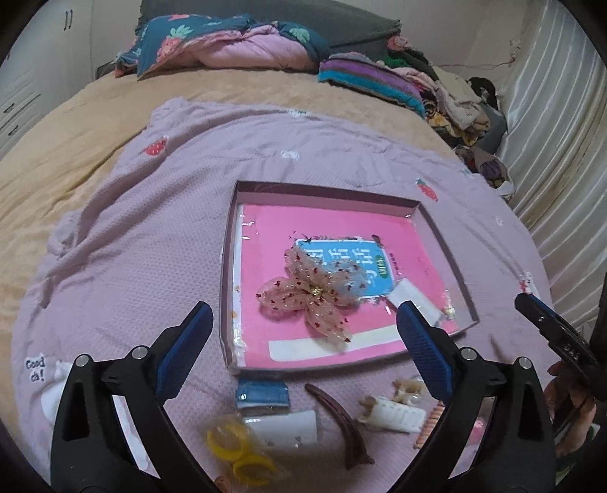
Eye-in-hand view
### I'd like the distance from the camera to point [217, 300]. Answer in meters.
0.224 m

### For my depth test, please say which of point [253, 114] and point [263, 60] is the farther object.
point [263, 60]

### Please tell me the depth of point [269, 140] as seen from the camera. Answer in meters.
0.424 m

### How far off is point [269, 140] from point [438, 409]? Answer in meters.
0.509 m

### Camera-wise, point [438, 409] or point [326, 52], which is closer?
point [438, 409]

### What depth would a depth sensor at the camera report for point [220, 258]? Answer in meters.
0.253 m

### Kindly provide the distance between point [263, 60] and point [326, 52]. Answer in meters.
0.347 m

